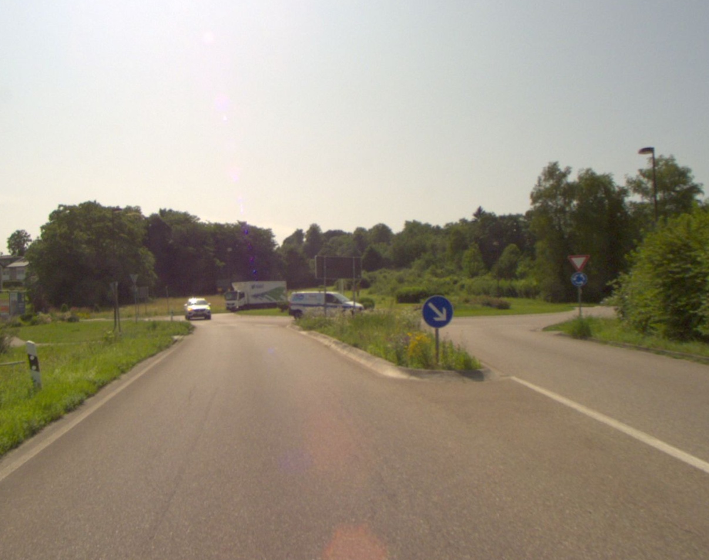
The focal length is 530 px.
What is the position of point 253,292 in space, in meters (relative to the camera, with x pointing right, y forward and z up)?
(-12.41, 61.29, -1.44)

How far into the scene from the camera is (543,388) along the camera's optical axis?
33.3ft

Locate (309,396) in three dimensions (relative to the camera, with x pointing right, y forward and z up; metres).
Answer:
(-0.84, 8.83, -1.95)

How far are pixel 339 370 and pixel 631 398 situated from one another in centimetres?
539

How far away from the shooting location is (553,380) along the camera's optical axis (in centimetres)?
1141

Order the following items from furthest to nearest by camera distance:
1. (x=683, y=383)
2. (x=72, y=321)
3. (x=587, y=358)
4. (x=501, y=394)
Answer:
1. (x=72, y=321)
2. (x=587, y=358)
3. (x=683, y=383)
4. (x=501, y=394)

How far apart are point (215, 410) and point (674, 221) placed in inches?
3151

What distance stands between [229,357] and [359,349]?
3600 millimetres

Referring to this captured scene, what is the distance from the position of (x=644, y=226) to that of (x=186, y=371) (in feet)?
237

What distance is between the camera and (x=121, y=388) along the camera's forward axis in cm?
975

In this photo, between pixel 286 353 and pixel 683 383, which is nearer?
pixel 683 383

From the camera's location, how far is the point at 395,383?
9575 mm

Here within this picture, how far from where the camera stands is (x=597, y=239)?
7356cm

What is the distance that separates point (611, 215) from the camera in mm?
74157

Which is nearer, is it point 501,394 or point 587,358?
point 501,394

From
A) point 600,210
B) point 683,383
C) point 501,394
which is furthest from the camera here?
point 600,210

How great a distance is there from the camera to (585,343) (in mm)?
18788

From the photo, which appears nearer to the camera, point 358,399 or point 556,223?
point 358,399

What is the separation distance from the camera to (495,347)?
18.6 m

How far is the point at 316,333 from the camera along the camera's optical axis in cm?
2097

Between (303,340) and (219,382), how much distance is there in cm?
1075

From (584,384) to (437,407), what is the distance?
419 cm

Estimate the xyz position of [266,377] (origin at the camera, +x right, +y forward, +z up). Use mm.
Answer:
(-1988, 11223, -2089)
